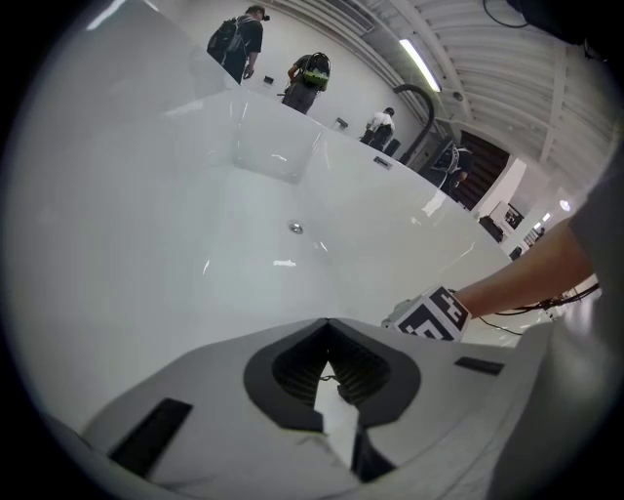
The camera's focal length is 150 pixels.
From where this photo was taken, how far away is the surface at (x=418, y=329) in cm? Round it. -> 15
